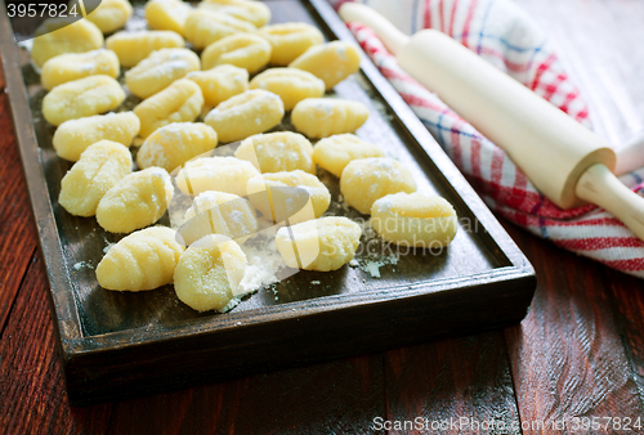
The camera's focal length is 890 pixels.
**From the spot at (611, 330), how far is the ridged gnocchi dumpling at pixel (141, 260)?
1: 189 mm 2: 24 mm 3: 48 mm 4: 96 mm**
1

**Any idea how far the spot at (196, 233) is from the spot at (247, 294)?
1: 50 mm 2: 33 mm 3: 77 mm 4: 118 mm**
2

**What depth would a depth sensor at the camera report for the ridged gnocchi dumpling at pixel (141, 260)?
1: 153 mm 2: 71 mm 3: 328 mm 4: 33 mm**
3

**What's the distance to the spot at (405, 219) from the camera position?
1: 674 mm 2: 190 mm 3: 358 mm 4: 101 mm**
3

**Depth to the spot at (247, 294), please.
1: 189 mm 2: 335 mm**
2

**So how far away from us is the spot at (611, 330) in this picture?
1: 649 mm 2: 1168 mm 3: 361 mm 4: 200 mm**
3

